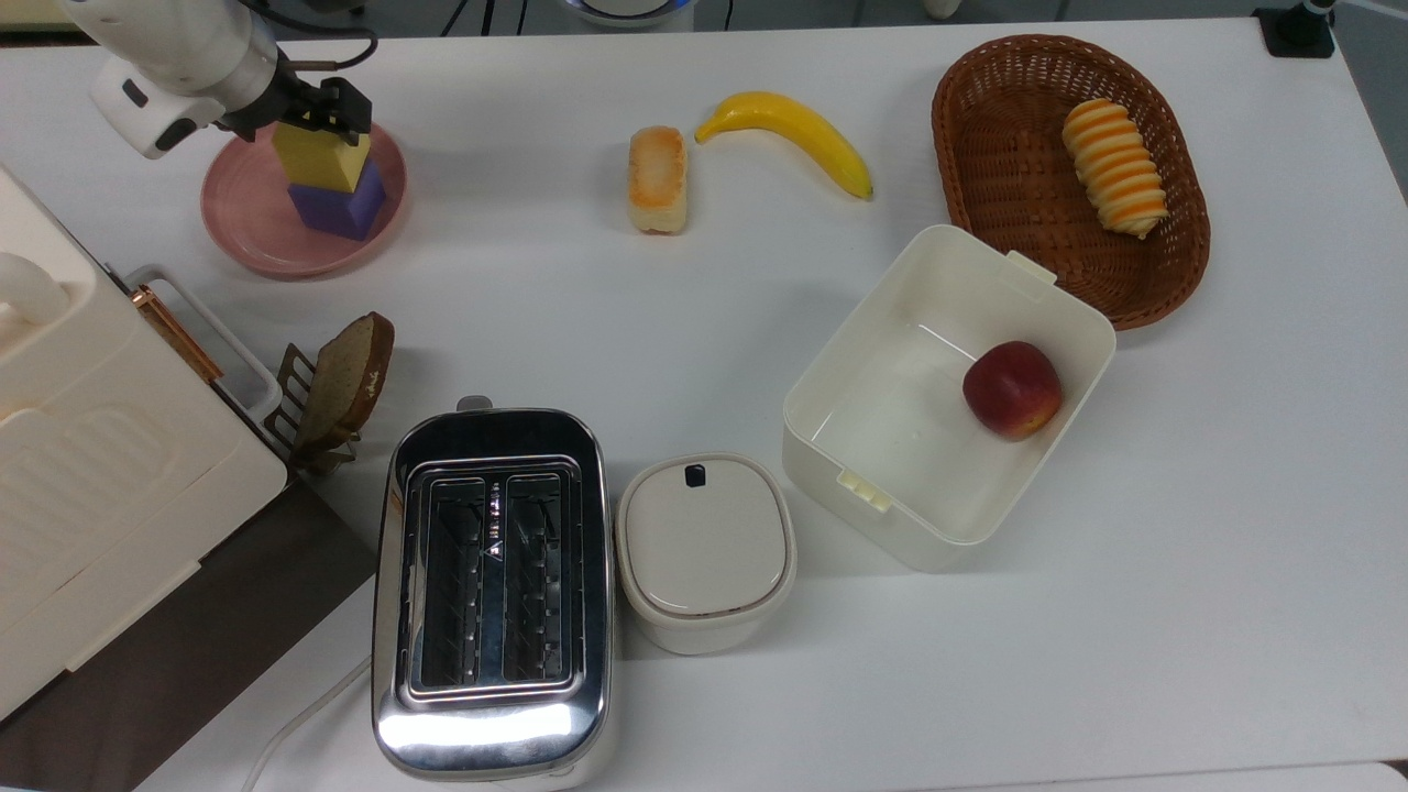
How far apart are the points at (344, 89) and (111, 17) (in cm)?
23.3
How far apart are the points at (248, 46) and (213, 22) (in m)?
0.047
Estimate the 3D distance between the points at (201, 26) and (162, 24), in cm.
3.0
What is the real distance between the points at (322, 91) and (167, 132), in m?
0.136
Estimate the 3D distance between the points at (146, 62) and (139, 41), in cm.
2.8
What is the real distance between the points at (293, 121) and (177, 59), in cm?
17.7
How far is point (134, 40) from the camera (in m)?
0.589
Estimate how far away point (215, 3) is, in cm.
61.8
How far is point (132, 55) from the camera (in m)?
0.607
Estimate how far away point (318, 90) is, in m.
0.787
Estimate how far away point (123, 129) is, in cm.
68.5
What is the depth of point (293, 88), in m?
0.763
